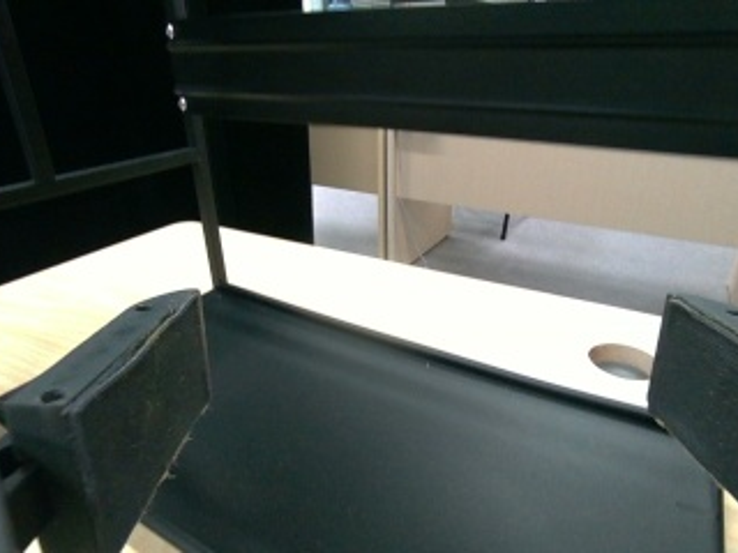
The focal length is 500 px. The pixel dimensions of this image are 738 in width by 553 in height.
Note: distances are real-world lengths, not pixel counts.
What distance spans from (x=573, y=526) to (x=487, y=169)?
1338mm

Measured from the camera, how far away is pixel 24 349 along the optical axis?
0.330 meters

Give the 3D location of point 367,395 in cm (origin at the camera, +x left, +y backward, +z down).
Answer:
(0.0, -27.2, 6.4)

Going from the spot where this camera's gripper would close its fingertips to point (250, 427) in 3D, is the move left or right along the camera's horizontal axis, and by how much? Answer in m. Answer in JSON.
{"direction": "left", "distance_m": 0.071}

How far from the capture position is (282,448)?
24.4cm

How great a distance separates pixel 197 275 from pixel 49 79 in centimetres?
87.6

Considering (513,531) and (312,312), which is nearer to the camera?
(513,531)

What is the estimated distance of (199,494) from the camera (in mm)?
223

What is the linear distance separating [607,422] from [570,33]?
0.178 meters

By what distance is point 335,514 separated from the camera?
21.1 centimetres

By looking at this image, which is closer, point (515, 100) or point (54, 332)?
point (515, 100)

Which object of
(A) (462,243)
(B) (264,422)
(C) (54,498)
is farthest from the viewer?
(A) (462,243)

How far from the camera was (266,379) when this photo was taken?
0.945 feet

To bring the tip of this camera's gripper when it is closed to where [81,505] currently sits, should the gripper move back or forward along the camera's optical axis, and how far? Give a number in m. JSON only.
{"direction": "back", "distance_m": 0.049}

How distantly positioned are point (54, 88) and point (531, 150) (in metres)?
1.130

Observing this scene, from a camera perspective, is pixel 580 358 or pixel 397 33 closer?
pixel 397 33

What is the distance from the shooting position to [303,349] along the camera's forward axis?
31.1cm

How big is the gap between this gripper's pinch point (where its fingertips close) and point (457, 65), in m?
0.141

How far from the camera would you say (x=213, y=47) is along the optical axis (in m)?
0.279

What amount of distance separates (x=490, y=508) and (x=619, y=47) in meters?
0.187

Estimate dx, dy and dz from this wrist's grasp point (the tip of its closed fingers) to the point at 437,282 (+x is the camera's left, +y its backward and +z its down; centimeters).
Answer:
(-4.4, -29.3, -0.2)

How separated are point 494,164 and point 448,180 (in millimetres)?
159

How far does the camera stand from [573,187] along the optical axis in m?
1.330

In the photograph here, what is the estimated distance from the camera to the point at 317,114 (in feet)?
0.854

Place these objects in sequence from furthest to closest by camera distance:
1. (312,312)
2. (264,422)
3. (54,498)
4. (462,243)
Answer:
(462,243) → (312,312) → (264,422) → (54,498)

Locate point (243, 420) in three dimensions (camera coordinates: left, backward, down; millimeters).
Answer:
(65, -260, 74)

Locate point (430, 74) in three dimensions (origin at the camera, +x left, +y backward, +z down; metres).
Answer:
(-0.027, -0.220, -0.089)
